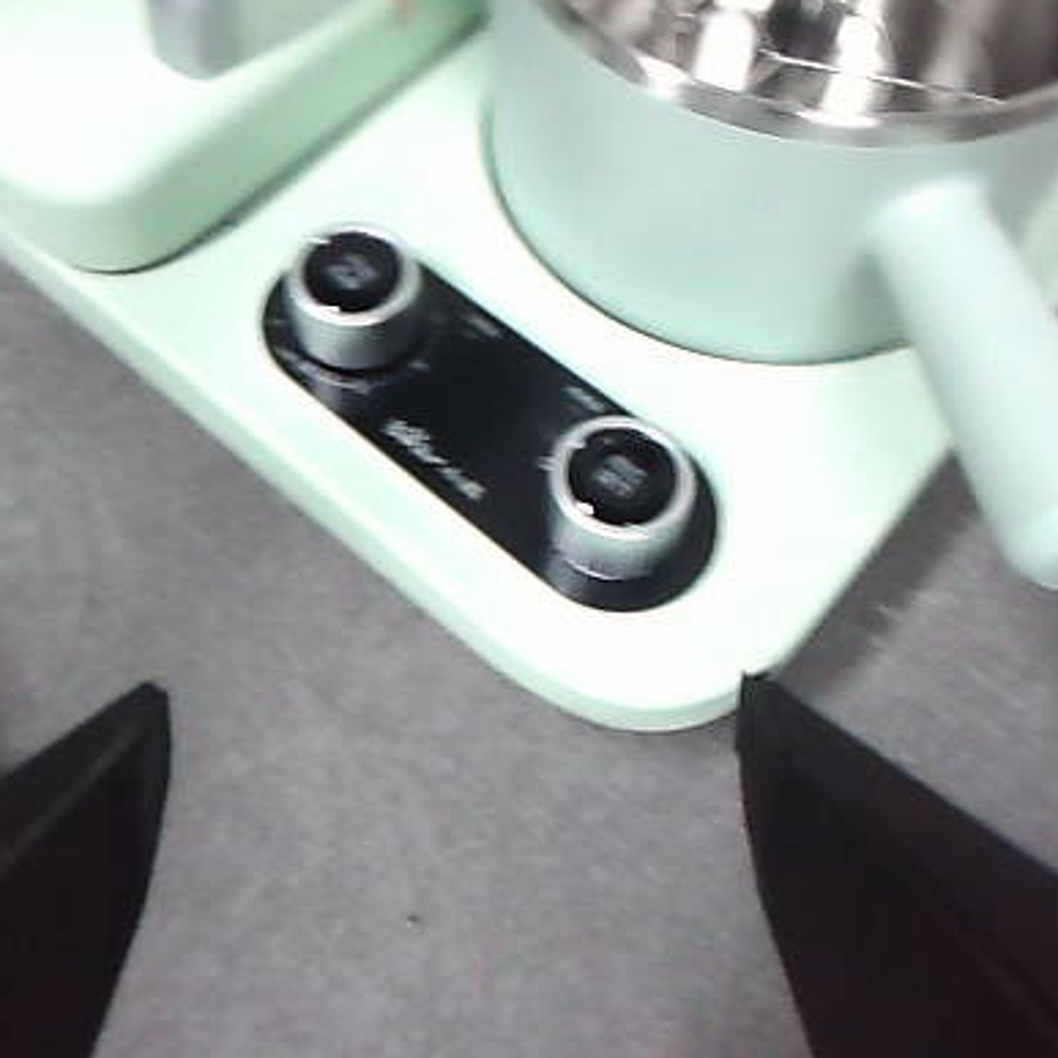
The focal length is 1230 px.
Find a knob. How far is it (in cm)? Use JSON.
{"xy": [621, 477], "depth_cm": 28.3}
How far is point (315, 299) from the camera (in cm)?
30.7
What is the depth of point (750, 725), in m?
0.12
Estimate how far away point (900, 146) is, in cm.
25.5
